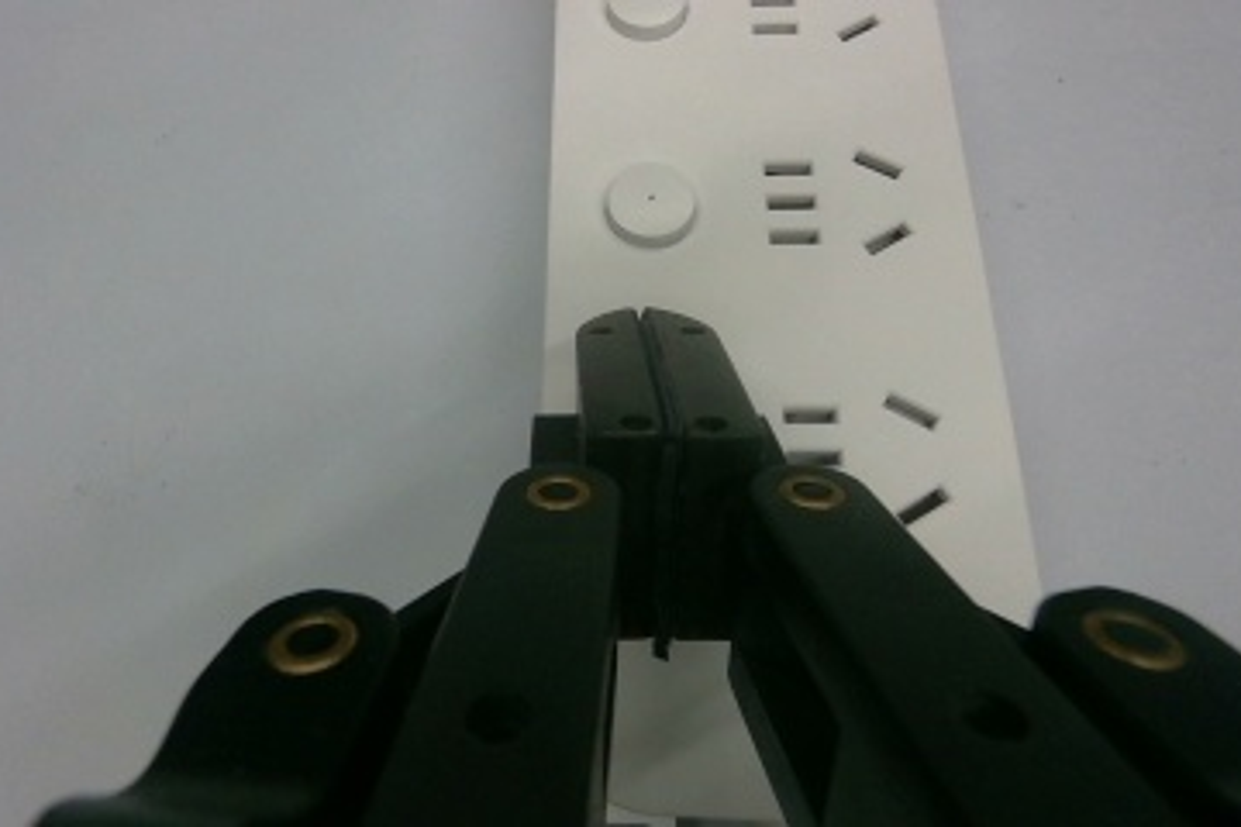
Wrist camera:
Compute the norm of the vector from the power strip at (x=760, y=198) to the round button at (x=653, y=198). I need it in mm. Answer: 18mm
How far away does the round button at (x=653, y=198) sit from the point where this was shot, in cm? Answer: 12.4cm
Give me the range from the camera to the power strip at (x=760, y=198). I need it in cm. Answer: 12.4cm
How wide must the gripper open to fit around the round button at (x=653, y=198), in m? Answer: 0.014m
